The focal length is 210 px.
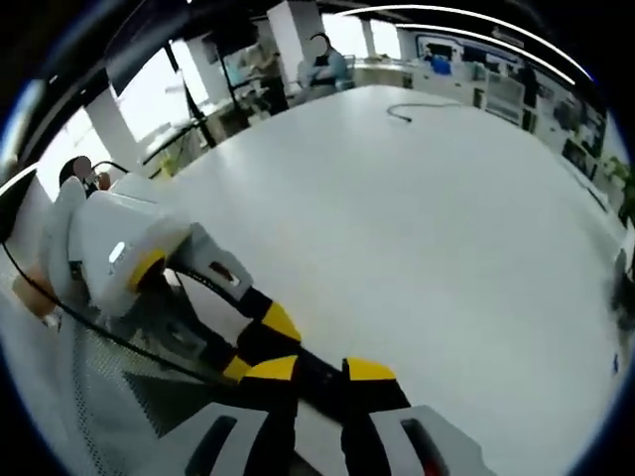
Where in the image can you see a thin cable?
[409, 105]

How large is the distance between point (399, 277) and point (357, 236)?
2.78 inches

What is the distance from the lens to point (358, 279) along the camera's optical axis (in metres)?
0.21

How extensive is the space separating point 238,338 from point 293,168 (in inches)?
12.22

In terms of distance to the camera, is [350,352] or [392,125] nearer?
[350,352]

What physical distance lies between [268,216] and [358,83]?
7.673 feet

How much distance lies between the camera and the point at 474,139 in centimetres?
36.0

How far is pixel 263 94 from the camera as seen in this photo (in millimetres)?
1642

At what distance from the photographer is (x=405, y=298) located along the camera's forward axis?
19.0 centimetres

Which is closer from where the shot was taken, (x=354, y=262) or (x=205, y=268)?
(x=205, y=268)

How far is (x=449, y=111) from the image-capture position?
0.49 meters

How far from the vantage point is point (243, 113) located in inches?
66.31

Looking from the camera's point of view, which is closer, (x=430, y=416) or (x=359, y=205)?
(x=430, y=416)

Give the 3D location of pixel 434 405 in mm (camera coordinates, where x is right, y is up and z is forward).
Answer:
(99, -127, 126)

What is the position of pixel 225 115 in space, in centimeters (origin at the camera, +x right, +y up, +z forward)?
(-100.0, 153.2, 173.9)

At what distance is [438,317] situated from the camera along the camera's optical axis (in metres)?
0.17

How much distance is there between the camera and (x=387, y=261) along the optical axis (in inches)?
8.58

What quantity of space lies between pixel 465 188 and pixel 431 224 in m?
0.12
